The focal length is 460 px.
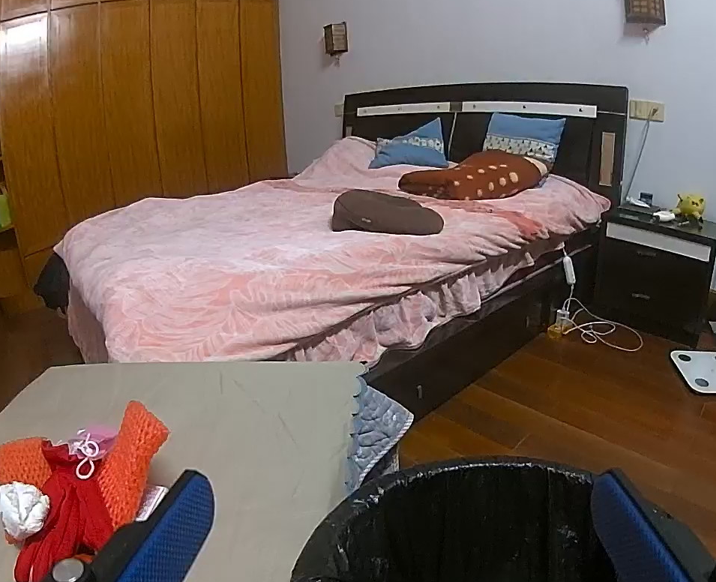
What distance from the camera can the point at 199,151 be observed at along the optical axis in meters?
3.31

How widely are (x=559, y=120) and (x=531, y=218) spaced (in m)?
0.81

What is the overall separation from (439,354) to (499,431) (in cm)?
27.6

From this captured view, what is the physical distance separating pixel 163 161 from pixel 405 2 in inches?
79.42

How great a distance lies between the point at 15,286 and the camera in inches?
103.51

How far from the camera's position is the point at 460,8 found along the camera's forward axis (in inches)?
88.16

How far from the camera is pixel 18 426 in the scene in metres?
0.53

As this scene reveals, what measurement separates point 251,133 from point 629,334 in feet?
10.32

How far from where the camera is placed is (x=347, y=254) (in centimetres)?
109.9

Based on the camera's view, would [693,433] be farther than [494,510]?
Yes

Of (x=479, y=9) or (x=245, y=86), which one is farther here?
(x=245, y=86)

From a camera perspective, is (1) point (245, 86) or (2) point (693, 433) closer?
(2) point (693, 433)

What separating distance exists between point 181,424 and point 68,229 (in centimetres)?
293.8

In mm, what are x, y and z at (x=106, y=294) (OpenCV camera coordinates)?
(-551, -8, 900)

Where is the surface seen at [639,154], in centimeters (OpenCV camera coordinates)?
(127.1, -67.8, 177.0)

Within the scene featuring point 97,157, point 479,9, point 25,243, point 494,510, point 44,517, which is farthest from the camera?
point 97,157

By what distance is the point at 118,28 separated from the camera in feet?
8.43

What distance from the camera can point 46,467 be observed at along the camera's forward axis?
0.38 metres

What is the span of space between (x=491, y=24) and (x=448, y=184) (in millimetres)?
1216

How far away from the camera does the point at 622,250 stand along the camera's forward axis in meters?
1.63

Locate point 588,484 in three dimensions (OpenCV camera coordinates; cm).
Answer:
(21.6, 17.9, 36.4)

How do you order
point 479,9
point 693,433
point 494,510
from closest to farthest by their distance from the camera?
1. point 494,510
2. point 693,433
3. point 479,9

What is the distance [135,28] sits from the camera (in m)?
2.65
